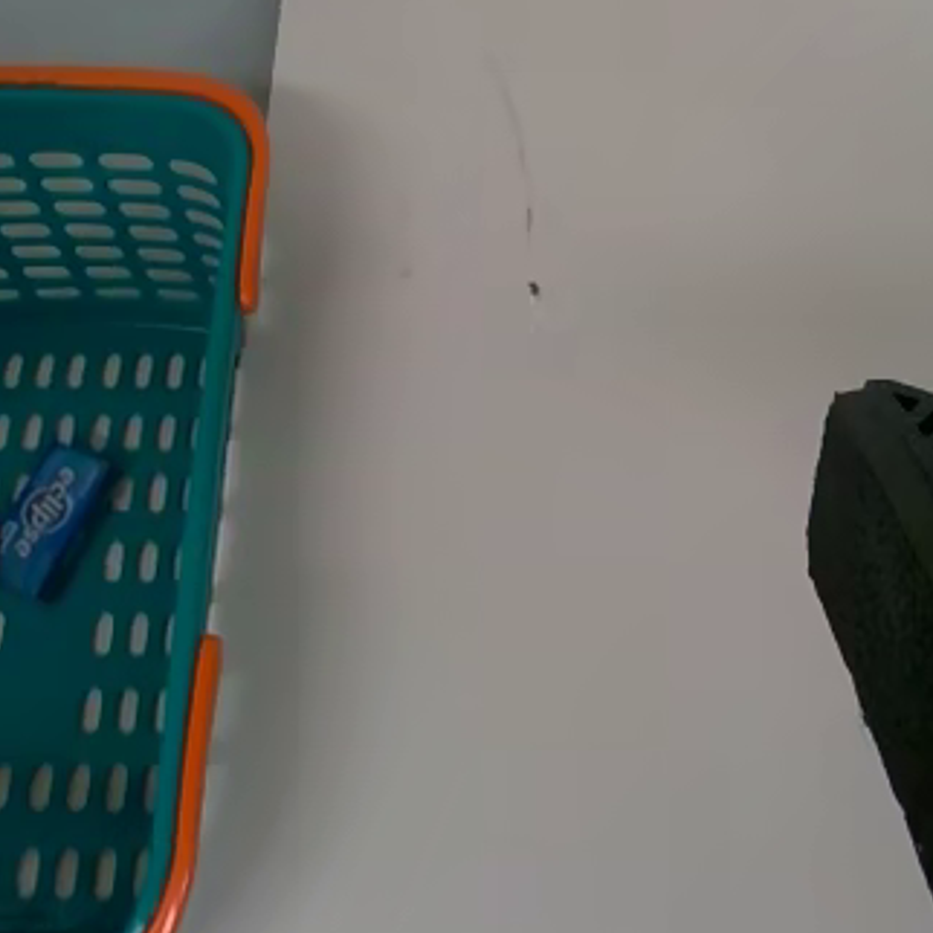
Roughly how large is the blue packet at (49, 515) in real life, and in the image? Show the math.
Real size ~ 7.6 cm
Endpoints: (11, 590), (82, 454)
Apparent size = sqrt((82 - 11)**2 + (590 - 454)**2) = 153 px
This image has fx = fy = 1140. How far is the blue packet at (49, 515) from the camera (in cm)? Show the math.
Distance from the camera = focal length * real size / apparent size = 1140 * 7.6 / 153 = 56.6 cm
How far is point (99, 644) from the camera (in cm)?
56.7
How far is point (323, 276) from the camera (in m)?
0.503
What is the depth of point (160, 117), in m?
0.504
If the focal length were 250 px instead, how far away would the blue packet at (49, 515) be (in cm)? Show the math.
Distance from the camera = focal length * real size / apparent size = 250 * 7.6 / 153 = 12.4 cm
